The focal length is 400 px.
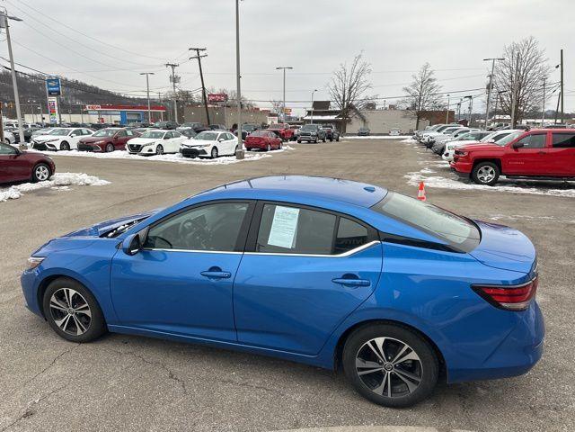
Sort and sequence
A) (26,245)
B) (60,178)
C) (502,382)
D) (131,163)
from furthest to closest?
(131,163) → (60,178) → (26,245) → (502,382)

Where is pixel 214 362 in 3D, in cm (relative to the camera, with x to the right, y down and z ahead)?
(-61, 123, 338)

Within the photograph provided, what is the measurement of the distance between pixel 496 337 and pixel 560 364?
4.27 ft

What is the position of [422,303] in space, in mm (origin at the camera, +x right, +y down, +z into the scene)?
(855, 554, 2547)

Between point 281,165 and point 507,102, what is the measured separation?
113 ft

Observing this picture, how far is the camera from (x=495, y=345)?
8.35 feet

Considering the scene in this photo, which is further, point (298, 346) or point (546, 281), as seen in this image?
point (546, 281)

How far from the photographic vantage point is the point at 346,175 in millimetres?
16281

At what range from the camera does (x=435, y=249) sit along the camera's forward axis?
270 cm

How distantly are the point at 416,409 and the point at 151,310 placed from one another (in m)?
2.14

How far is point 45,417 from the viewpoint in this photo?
2740mm

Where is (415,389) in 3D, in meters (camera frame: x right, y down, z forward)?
(0.87, 1.18, 2.74)

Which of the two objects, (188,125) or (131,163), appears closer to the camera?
(131,163)

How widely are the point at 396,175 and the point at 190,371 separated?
14.2m

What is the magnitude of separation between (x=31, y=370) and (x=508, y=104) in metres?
48.6

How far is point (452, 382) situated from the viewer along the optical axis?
268cm

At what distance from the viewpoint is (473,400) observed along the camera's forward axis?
115 inches

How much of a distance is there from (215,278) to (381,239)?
1236 millimetres

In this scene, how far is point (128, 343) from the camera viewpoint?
3648 millimetres

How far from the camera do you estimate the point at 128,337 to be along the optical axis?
3.76m

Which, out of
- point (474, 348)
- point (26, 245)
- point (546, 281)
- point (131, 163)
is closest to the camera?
point (474, 348)

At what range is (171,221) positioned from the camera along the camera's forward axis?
3.28 meters
